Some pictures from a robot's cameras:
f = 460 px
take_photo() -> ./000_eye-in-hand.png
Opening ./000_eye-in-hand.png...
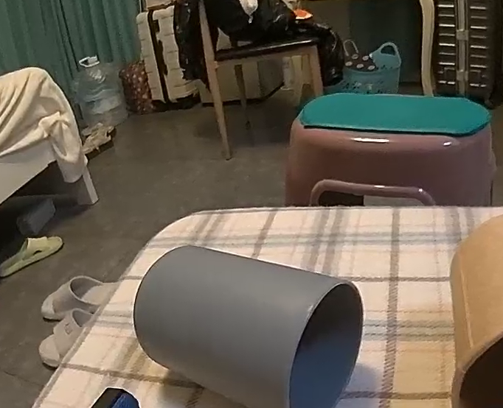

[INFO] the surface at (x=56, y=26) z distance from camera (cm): 329
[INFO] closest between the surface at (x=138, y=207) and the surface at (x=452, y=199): surface at (x=452, y=199)
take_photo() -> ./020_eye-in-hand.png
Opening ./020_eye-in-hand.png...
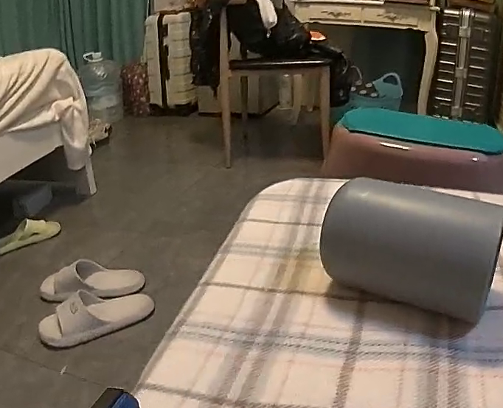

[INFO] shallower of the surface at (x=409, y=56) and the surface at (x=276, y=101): surface at (x=409, y=56)
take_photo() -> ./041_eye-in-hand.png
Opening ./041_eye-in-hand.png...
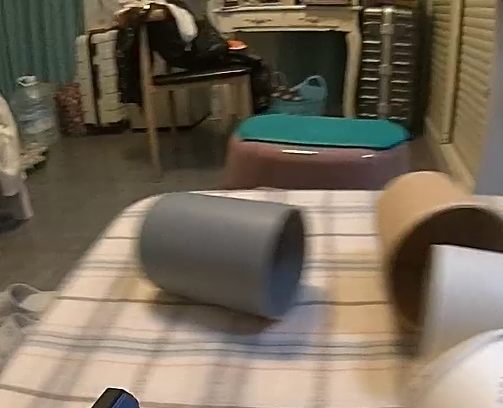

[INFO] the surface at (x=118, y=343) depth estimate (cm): 27
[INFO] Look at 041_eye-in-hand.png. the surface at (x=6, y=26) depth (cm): 308
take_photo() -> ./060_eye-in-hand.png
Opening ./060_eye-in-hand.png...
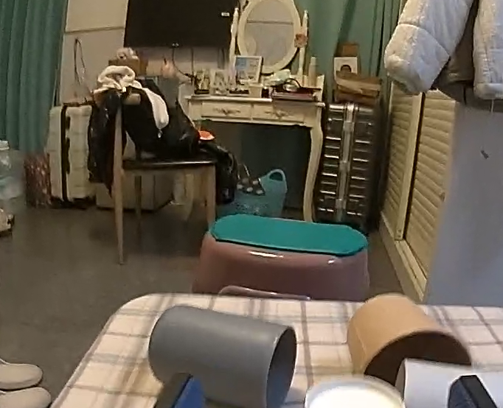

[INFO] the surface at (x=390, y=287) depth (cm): 183
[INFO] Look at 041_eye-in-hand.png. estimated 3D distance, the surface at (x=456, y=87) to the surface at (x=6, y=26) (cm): 329
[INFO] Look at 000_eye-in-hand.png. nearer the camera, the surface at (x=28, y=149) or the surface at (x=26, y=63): surface at (x=28, y=149)
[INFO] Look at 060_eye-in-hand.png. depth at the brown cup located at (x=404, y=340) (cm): 30
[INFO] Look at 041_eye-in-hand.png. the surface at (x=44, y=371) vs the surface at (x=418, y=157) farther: surface at (x=418, y=157)
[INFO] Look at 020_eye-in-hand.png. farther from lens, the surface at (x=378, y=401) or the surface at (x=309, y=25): surface at (x=309, y=25)
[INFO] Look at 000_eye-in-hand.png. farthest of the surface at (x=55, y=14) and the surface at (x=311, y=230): surface at (x=55, y=14)
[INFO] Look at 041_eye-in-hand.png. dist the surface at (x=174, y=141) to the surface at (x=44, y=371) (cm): 230
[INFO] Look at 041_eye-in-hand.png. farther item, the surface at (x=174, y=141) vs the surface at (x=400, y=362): surface at (x=174, y=141)
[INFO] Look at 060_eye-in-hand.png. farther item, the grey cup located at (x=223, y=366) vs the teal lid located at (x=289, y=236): teal lid
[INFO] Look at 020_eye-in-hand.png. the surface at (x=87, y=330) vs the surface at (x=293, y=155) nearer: surface at (x=87, y=330)
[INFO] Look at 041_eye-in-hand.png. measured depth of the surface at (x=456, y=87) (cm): 181
